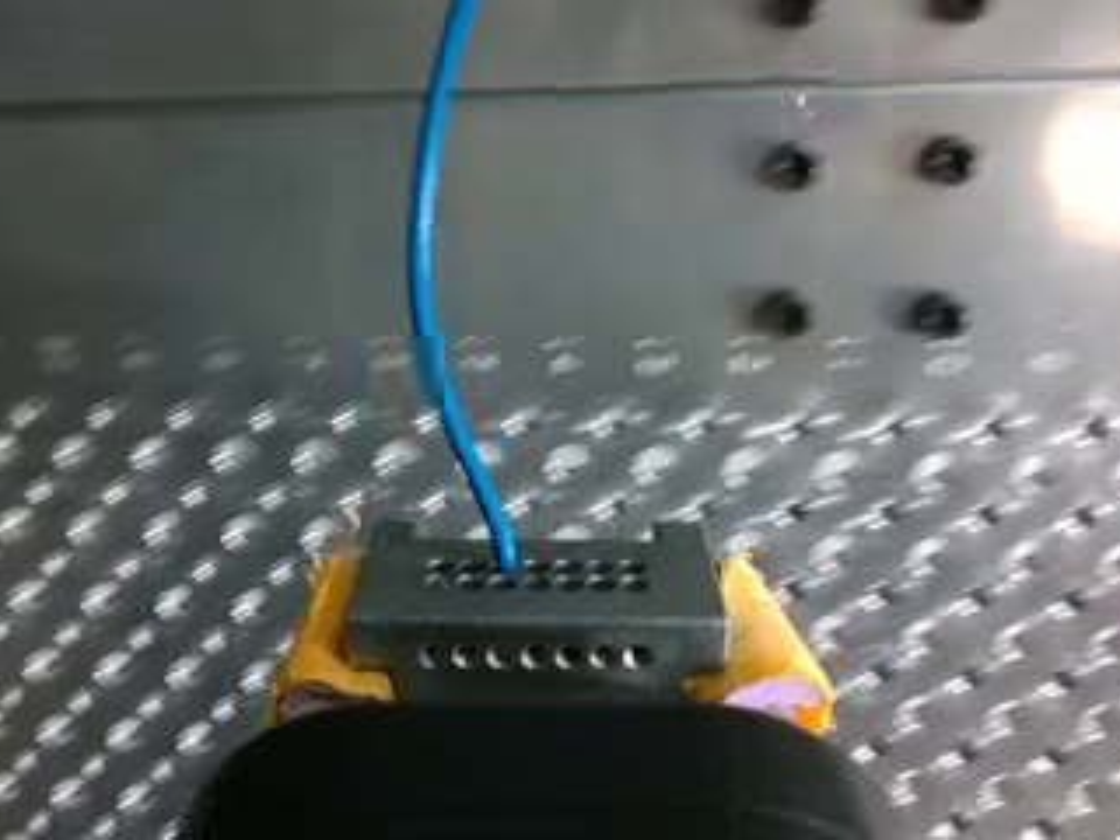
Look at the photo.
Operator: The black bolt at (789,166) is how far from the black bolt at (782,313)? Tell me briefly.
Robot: Around 0.030 m, point to point.
